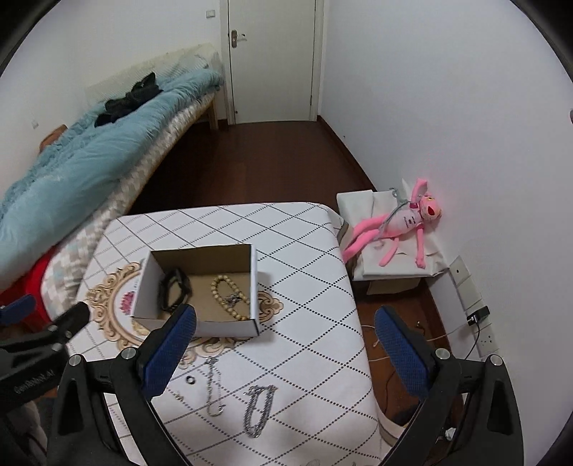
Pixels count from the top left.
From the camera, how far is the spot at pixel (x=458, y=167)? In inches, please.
20.4 in.
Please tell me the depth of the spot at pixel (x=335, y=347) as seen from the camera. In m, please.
0.289 m.
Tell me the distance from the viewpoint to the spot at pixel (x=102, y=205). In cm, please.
48.1 cm.
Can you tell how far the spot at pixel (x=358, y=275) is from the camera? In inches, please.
26.6 in.
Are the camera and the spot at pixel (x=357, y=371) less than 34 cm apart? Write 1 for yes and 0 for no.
1
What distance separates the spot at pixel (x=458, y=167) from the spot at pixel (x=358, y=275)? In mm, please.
502 mm.
